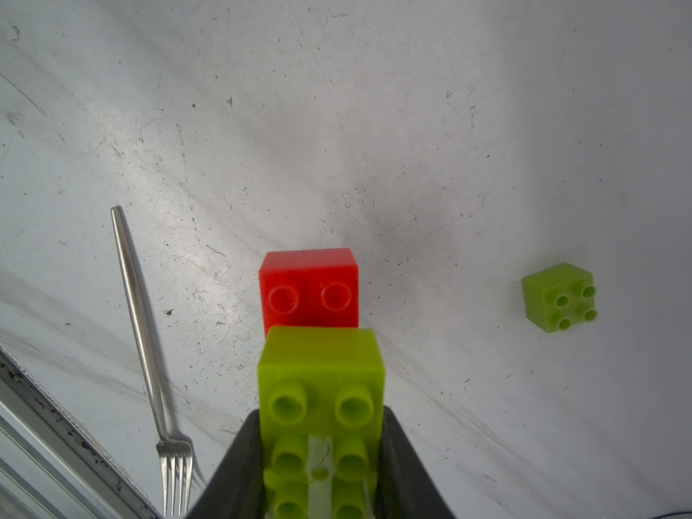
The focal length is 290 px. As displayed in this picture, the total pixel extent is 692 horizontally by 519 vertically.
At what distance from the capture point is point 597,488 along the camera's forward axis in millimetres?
289

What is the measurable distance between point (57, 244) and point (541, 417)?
372 millimetres

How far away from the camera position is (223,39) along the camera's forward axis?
146mm

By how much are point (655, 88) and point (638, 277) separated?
0.371 ft

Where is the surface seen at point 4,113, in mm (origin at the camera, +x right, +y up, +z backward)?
(-187, 74, -141)

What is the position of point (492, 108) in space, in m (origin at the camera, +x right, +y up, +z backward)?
(0.083, 0.081, -0.175)

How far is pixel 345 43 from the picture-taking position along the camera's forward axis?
15.5 centimetres

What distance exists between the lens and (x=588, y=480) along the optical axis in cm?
28.4

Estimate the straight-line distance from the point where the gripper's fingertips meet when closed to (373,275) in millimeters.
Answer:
113

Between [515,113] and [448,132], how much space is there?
1.56 inches

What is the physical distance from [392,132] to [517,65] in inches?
2.93

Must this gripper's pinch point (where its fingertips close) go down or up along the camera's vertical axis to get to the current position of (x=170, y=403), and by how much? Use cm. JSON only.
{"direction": "down", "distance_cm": 5.1}

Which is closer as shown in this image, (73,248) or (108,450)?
(73,248)

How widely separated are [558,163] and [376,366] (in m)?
0.184

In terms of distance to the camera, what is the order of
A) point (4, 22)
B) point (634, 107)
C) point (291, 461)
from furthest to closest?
point (634, 107) > point (4, 22) > point (291, 461)

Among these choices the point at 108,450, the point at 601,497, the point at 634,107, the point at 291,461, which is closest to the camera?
the point at 291,461

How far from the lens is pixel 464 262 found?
20.3cm

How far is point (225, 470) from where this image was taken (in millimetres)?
62

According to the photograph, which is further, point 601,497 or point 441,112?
point 601,497

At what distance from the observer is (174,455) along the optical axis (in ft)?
0.711

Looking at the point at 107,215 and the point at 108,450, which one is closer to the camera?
the point at 107,215

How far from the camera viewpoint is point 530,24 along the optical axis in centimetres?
16.5

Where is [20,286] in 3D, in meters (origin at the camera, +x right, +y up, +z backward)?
(-0.210, -0.017, -0.168)

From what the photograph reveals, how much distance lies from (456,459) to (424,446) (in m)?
0.034

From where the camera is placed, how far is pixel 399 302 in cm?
20.6

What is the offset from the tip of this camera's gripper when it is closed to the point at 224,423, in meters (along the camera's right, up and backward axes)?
(-0.087, -0.068, -0.123)

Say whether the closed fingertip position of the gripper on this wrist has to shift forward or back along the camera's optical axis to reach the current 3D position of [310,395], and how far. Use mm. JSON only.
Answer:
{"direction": "back", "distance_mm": 20}
